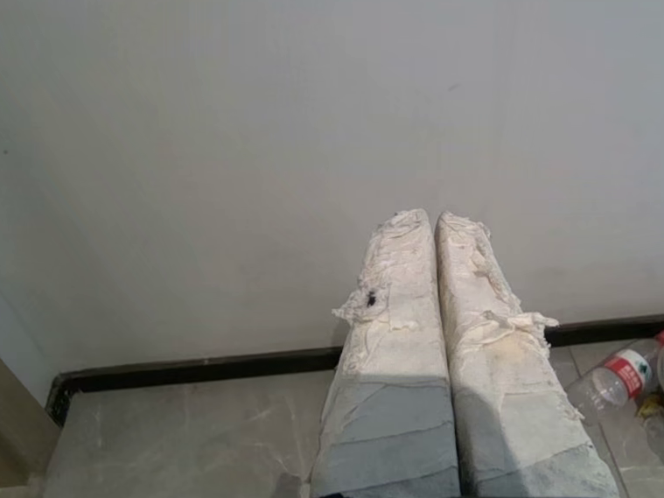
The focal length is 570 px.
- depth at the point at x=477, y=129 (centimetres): 64.2
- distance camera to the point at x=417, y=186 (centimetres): 69.3
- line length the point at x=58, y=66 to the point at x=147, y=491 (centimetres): 55.5
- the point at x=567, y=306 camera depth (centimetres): 86.1
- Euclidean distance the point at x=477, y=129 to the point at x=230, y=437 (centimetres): 56.0
